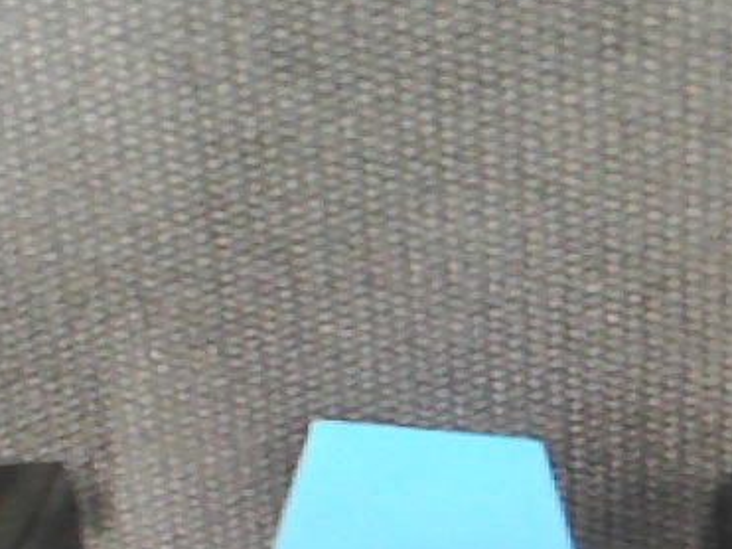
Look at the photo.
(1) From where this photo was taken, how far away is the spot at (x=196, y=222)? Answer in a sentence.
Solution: The spot at (x=196, y=222) sits 4.7 in from the camera.
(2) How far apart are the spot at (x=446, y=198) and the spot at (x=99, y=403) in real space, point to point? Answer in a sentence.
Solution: Between the spot at (x=446, y=198) and the spot at (x=99, y=403), the distance is 2.0 in.
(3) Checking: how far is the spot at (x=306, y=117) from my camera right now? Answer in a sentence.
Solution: The distance between the lens and the spot at (x=306, y=117) is 4.6 in.
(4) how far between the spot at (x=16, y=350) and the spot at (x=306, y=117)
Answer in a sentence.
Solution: Measured in 3D, the distance from the spot at (x=16, y=350) to the spot at (x=306, y=117) is 1.9 in.
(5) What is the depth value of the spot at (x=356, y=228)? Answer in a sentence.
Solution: The depth at the spot at (x=356, y=228) is 4.7 in.
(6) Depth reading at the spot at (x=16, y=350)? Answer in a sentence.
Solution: Seen from the camera, the spot at (x=16, y=350) lies at a depth of 4.9 in.
